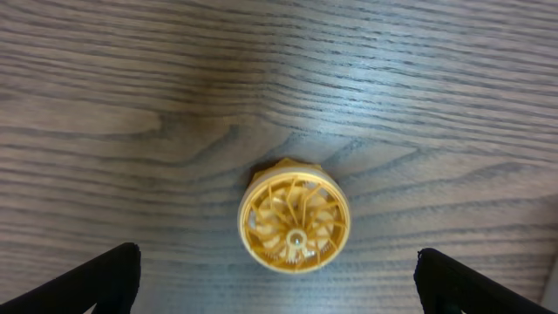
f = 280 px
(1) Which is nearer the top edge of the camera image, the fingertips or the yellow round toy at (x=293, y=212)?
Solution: the yellow round toy at (x=293, y=212)
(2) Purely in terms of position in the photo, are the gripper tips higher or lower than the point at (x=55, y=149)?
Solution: lower
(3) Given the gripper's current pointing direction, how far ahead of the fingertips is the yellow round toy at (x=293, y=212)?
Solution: 3.1 cm
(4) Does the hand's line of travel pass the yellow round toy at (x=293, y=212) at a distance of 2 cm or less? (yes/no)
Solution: yes
